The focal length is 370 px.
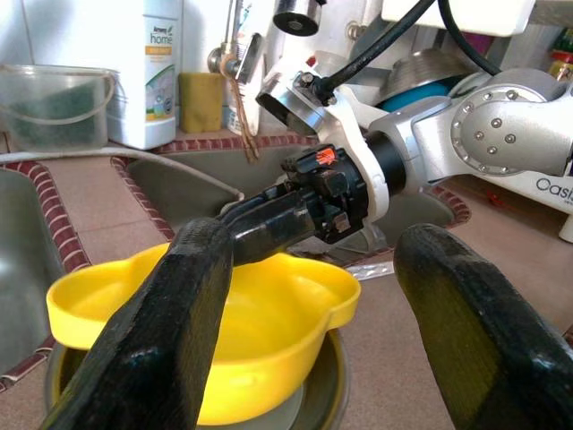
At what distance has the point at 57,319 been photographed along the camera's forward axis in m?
0.157

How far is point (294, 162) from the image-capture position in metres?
0.218

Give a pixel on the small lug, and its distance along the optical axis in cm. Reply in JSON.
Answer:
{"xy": [342, 301], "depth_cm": 18.7}

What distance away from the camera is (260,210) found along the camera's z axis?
0.684 feet

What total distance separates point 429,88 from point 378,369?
545mm

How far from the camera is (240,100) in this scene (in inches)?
22.85

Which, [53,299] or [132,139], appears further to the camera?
[132,139]

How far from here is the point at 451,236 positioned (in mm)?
91

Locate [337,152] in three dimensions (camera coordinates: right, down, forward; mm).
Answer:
(30, -37, 221)

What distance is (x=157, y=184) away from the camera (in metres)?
0.512

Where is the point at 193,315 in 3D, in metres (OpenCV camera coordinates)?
(-0.017, 0.018, 0.064)

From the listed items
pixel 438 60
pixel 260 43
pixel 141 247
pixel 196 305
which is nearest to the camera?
pixel 196 305

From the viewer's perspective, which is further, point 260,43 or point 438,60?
point 438,60

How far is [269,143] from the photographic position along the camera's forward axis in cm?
62.6

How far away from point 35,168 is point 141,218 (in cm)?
15.9

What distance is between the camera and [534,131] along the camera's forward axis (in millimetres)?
198

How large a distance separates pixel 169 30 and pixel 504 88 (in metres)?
0.398

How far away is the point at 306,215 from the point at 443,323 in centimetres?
13.9
